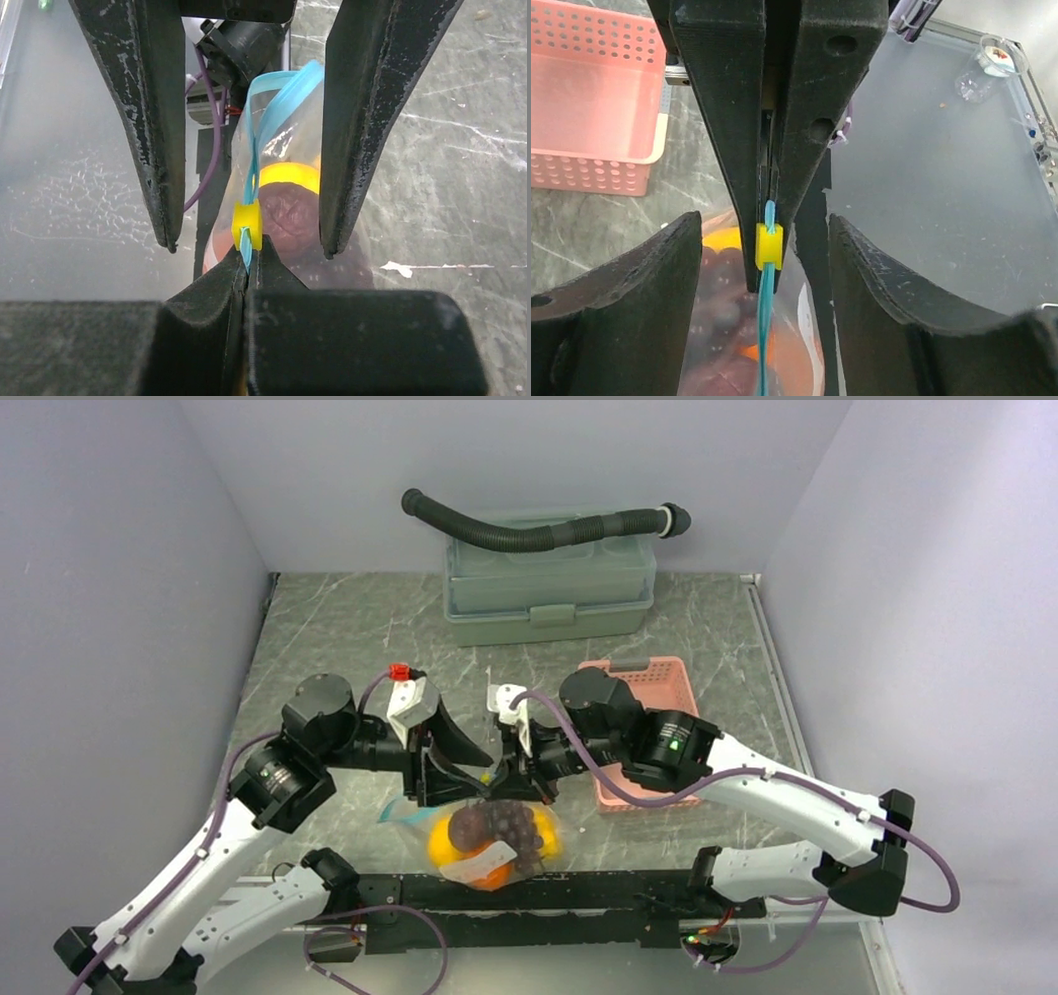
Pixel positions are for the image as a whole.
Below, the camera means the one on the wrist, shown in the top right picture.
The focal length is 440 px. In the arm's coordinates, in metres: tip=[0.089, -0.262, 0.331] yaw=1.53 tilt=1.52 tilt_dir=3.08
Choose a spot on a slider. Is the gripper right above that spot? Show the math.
Slider: pixel (767, 247)
Where the gripper would land: (764, 223)
Offset right in the picture: about 0.002 m
Offset up in the picture: about -0.008 m
Picture right, in the arm's axes = (cos(yaw), sin(yaw)) = (cos(1.53), sin(1.53)) = (0.041, 0.999)
Picture up, in the arm's axes = (-sin(yaw), cos(yaw)) = (-0.999, 0.041)
Move = offset right * picture right + offset up * picture up = 0.002 * (0.041, 0.999) + (-0.008) * (-0.999, 0.041) = (0.008, 0.002) m
Target = tip + move = (0.089, -0.262) + (0.008, 0.002) = (0.097, -0.260) m
Length of the move = sqrt(0.008^2 + 0.002^2) = 0.008 m
Lined up (within 0.02 m)? 0.008 < 0.02, so yes
